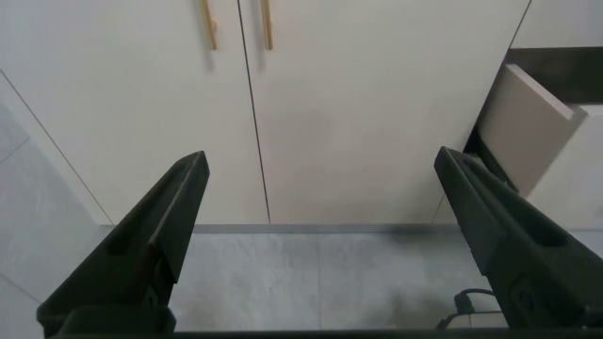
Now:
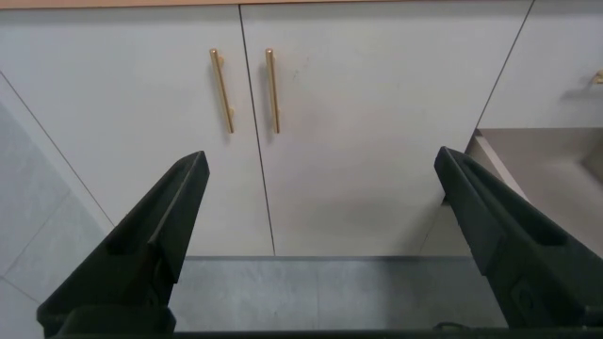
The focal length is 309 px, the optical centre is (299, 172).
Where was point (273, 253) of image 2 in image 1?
[268, 222]
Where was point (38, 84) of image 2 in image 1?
out of view
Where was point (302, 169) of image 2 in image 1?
[300, 106]
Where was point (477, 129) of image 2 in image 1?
[509, 53]
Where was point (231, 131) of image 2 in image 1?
[213, 47]
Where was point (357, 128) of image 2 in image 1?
[365, 49]
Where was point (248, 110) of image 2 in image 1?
[234, 22]
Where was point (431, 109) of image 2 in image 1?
[455, 22]
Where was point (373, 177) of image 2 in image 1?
[383, 118]
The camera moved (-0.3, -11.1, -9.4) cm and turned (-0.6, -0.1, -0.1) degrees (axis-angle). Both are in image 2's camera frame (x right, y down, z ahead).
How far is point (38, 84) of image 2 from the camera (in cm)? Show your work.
In image 1: out of view, so can't triangulate
Depth by eye ≈ 48.7 cm
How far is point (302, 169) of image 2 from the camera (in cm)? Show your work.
In image 1: (300, 106)
Lens distortion: small
Corrected for the turn = (300, 106) rotated by (0.6, 0.1, 0.1) degrees = (301, 103)
Parallax in y = 103 - 169 = -66 px
Pixels from centre = 103 - 172 = -69 px
Depth = (focal length * move down - pixels from centre * move ahead) / parallax = (309 * (-11.1) - (-69) * (-9.4)) / (-66) = (-3429.9 - 648.6) / (-66) = -4078.5 / (-66) = 61.8 cm
